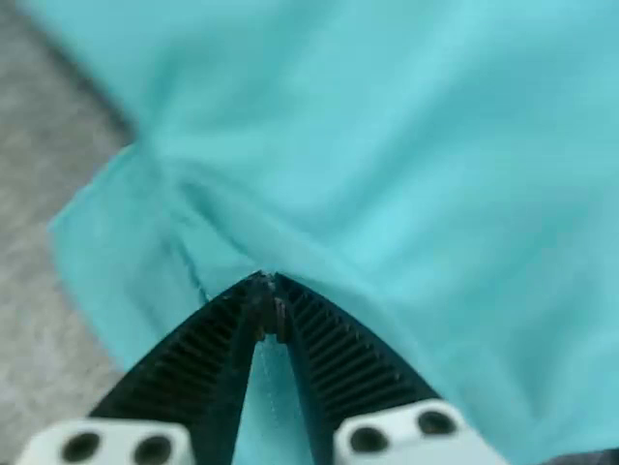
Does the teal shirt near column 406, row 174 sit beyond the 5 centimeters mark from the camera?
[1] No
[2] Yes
2
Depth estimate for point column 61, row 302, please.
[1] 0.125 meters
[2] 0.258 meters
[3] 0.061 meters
1
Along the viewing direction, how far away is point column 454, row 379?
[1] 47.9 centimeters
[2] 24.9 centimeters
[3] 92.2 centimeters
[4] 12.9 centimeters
4
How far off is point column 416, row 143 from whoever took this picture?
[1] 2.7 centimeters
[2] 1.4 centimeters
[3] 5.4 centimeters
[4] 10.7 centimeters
4
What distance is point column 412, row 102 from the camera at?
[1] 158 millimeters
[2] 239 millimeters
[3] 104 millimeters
3
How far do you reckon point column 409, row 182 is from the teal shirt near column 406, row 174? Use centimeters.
0.2 centimeters
